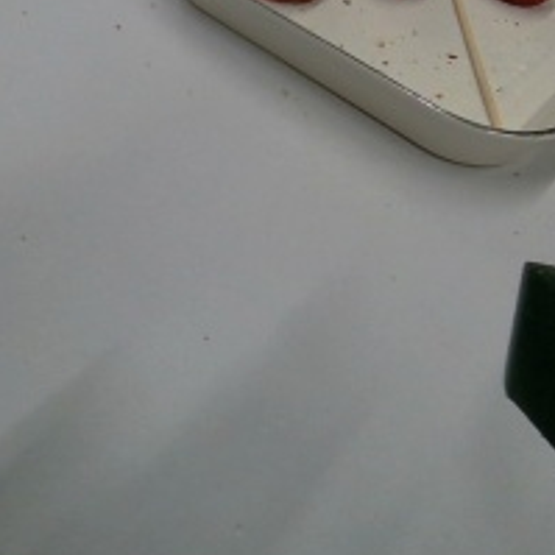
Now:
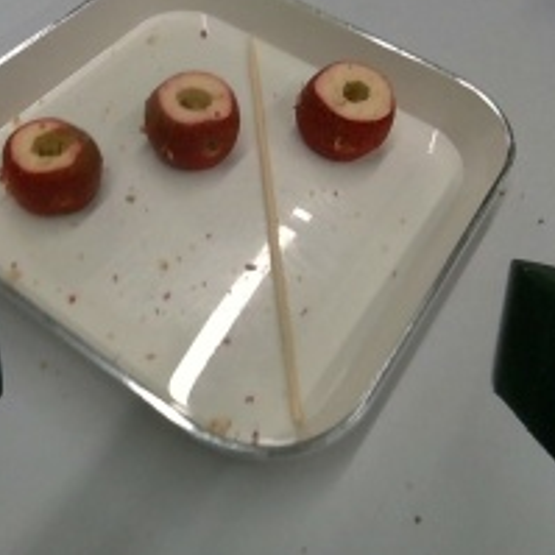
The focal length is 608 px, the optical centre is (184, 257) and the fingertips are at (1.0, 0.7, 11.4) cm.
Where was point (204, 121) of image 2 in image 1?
out of view
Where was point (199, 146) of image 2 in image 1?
out of view
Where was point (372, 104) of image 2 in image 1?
out of view
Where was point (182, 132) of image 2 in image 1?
out of view
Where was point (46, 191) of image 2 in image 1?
out of view
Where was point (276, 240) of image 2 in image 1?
[472, 42]
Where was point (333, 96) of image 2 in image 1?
out of view
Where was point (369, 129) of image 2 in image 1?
out of view
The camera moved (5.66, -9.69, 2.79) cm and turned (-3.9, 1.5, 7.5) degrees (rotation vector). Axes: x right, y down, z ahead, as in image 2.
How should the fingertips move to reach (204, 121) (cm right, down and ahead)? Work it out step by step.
Same point in image 1: out of view, so can't triangulate
Estimated depth ≈ 17.9 cm
Right of the camera = (x − centre x) × depth / focal length = (204 − 184) × 17.9 / 608 = 0.6 cm
Down from the camera = (y − centre y) × depth / focal length = (121 − 257) × 17.9 / 608 = -4.0 cm
From the fingertips = (right, down, depth) − fingertips = (0.6, -4.0, 17.9) − (1.0, 0.7, 11.4) = (-0.4, -4.7, 6.5) cm
Is that point where the fingertips would close? no
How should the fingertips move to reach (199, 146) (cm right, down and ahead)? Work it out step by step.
Same point in image 1: out of view, so can't triangulate
Estimated depth ≈ 18.3 cm
Right of the camera = (x − centre x) × depth / focal length = (199 − 184) × 18.3 / 608 = 0.5 cm
Down from the camera = (y − centre y) × depth / focal length = (146 − 257) × 18.3 / 608 = -3.3 cm
From the fingertips = (right, down, depth) − fingertips = (0.5, -3.3, 18.3) − (1.0, 0.7, 11.4) = (-0.5, -4.0, 6.9) cm
Is that point where the fingertips would close? no
